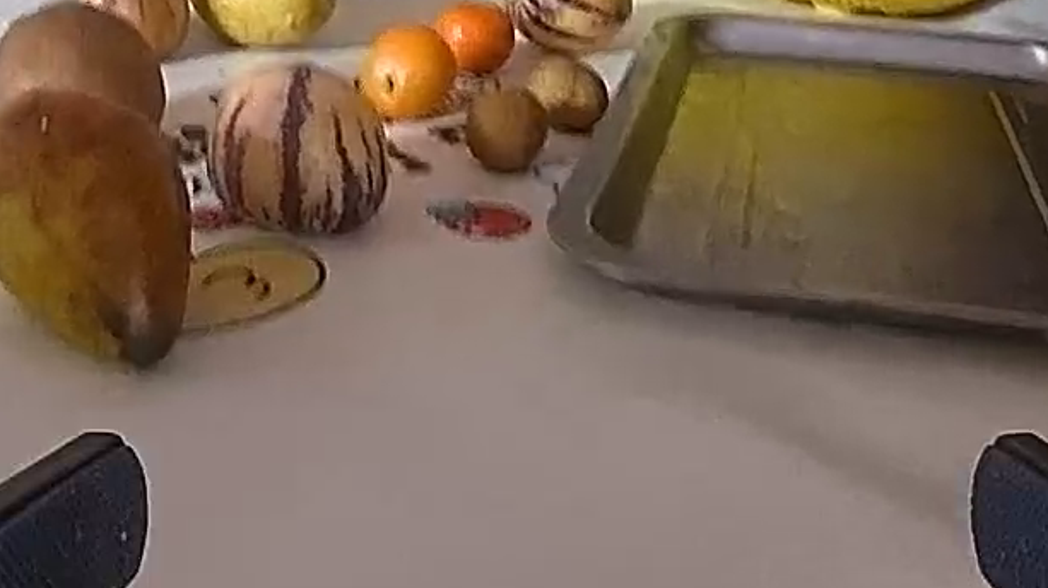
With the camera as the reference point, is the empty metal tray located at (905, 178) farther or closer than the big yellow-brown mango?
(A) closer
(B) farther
(B)
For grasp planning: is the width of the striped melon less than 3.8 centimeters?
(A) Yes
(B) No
(B)
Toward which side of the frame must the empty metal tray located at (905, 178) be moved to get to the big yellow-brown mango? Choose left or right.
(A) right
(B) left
(B)
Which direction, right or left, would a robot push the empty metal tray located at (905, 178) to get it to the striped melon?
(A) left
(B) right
(A)
